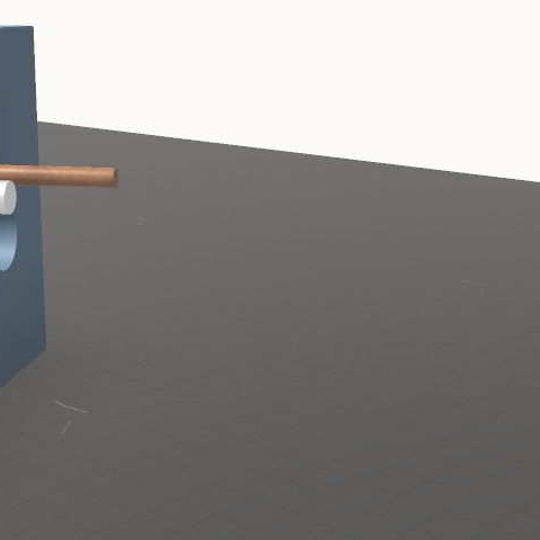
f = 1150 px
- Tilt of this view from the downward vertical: 77°
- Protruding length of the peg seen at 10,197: 22 mm
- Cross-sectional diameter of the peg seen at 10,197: 8 mm
